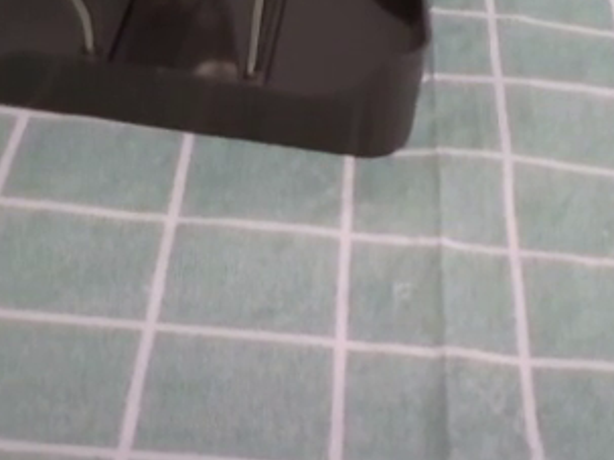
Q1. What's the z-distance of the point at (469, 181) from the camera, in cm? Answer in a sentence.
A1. Seen from the camera, the point at (469, 181) lies at a depth of 36.8 centimeters.

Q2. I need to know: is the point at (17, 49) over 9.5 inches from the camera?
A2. Yes.

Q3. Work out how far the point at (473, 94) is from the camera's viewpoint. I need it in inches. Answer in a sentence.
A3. In this image, the depth of the point at (473, 94) is roughly 15.8 inches.

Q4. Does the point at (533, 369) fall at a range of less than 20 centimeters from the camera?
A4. No.

